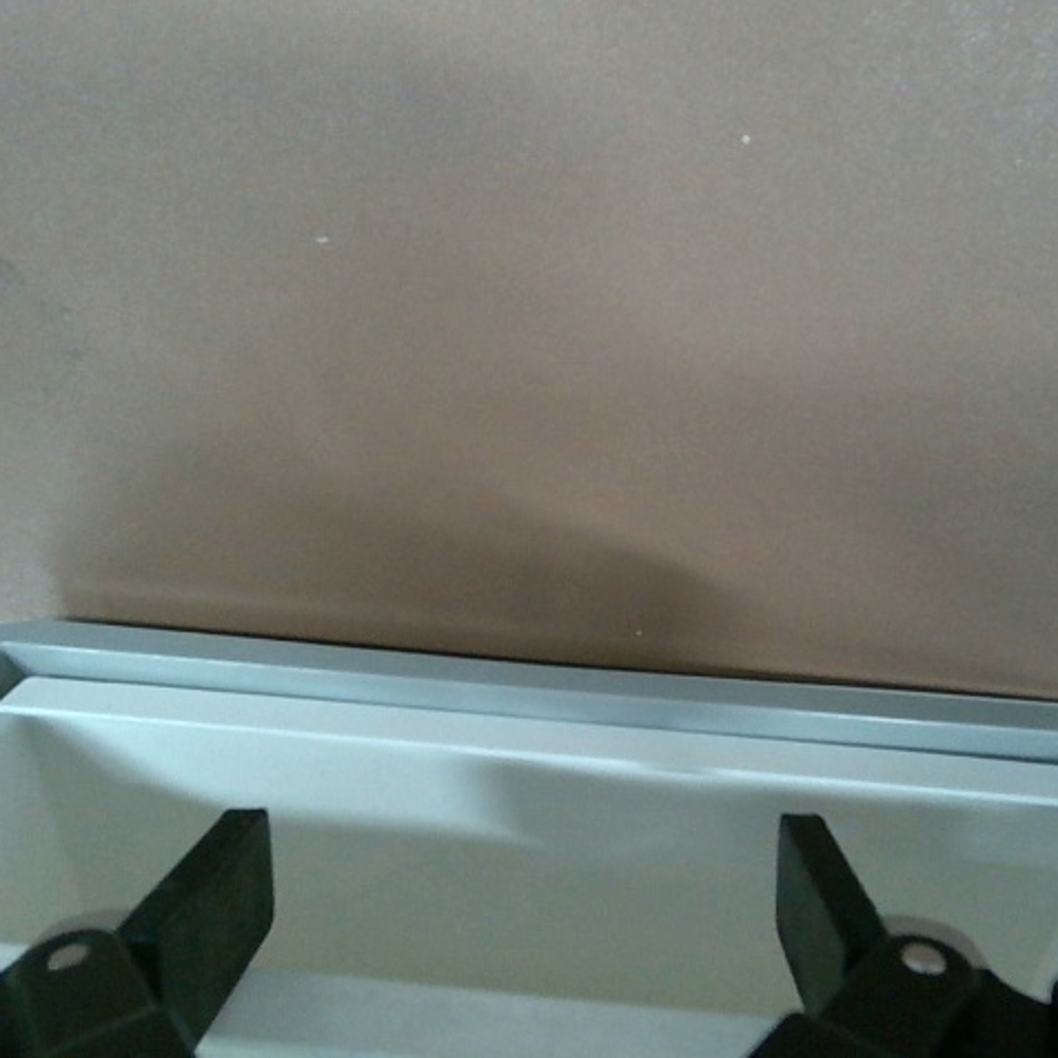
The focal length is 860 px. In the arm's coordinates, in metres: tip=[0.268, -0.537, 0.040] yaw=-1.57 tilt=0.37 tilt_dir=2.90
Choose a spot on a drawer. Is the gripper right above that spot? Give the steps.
Drawer: pixel (575, 759)
Going straight down, the gripper lands at: (539, 783)
Offset right in the picture ≈ 0.008 m
Offset up in the picture ≈ 0.006 m
Picture right, in the arm's axes = (cos(yaw), sin(yaw)) = (cos(-1.57), sin(-1.57)) = (0.001, -1.000)
Picture up, in the arm's axes = (-sin(yaw), cos(yaw)) = (1.000, 0.001)
Move = offset right × picture right + offset up × picture up = 0.008 × (0.001, -1.000) + 0.006 × (1.000, 0.001) = (0.006, -0.008) m
Goal = tip + move = (0.268, -0.537) + (0.006, -0.008) = (0.274, -0.545) m
Distance to move = √(0.006² + (-0.008)²) = 0.010 m
Lined up (within 0.02 m)? 0.010 < 0.02, so yes
